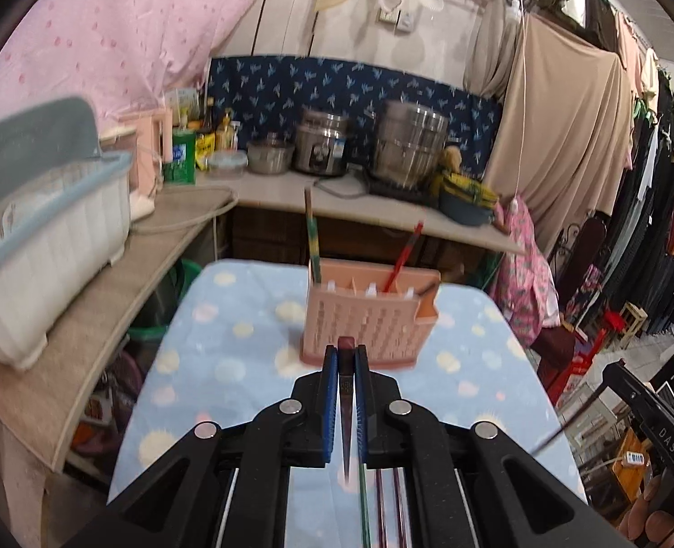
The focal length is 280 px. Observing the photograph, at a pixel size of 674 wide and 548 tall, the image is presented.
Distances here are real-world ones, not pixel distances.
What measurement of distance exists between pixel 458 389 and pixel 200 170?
109.7cm

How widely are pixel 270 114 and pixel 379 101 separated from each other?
0.515m

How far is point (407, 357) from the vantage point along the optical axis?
0.406m

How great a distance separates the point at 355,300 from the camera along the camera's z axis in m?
0.328

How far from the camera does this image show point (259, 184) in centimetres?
89.2

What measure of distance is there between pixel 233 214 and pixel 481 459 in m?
0.979

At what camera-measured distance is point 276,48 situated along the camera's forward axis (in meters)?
1.007

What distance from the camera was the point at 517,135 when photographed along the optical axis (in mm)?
1002

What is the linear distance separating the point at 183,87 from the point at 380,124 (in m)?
0.892

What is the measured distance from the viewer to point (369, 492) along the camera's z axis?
0.812 feet

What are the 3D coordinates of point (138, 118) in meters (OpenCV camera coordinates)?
(-0.526, -0.411, 0.504)

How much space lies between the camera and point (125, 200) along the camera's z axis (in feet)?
1.215

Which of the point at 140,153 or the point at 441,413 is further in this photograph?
the point at 140,153

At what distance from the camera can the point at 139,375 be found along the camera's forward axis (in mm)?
520

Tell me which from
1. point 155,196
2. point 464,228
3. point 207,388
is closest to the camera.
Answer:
point 207,388

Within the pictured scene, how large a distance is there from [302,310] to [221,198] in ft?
1.376

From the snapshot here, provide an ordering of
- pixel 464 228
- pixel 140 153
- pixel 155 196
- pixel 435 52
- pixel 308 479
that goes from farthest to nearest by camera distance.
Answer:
pixel 435 52, pixel 464 228, pixel 155 196, pixel 140 153, pixel 308 479

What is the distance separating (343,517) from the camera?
0.717 ft

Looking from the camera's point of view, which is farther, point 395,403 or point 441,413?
point 441,413

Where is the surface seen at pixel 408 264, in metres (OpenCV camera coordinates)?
(0.279, -0.037, 1.062)

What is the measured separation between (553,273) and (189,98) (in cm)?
207.8

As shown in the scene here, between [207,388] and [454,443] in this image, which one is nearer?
[454,443]

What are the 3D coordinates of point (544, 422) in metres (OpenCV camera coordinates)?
(0.360, 0.258, 0.330)
